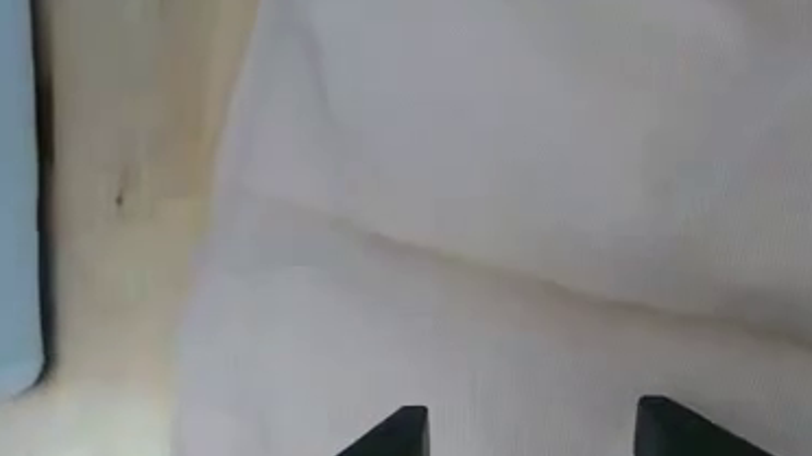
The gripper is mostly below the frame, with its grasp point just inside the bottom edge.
Question: how far are the fingertips from the cloth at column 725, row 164?
[A] 57 mm
[B] 111 mm
[C] 29 mm
[D] 15 mm
Answer: A

